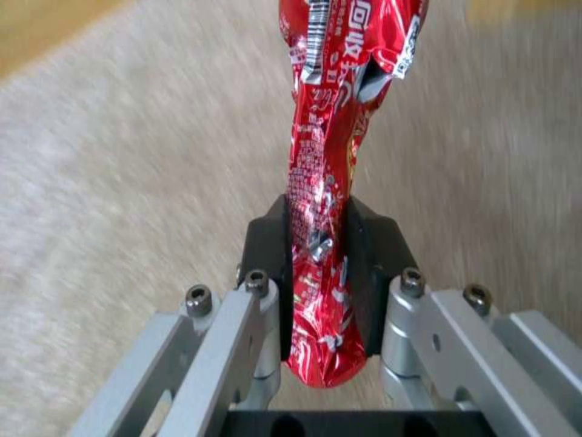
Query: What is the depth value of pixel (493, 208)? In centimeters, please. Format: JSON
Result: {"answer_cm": 21.9}
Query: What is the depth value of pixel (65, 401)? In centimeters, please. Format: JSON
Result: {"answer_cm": 23.4}
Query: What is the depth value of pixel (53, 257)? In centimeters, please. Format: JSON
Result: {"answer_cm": 29.8}
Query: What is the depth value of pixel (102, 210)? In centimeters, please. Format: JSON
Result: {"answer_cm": 30.9}
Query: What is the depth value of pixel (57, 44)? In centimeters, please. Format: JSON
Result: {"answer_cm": 46.4}
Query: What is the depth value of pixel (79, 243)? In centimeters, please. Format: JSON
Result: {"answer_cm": 29.8}
